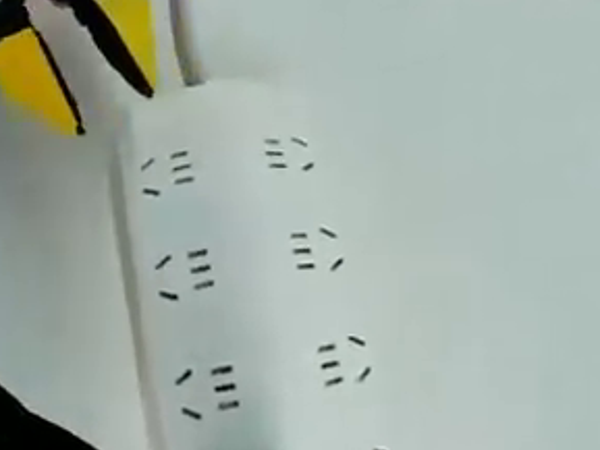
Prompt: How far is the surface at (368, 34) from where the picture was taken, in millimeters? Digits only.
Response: 280

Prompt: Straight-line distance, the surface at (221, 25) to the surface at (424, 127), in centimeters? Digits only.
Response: 14

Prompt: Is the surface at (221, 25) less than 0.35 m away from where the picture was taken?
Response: yes

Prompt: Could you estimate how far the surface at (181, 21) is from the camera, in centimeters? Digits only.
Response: 25

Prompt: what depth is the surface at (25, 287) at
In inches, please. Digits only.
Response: 7

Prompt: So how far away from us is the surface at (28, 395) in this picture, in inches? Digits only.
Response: 6

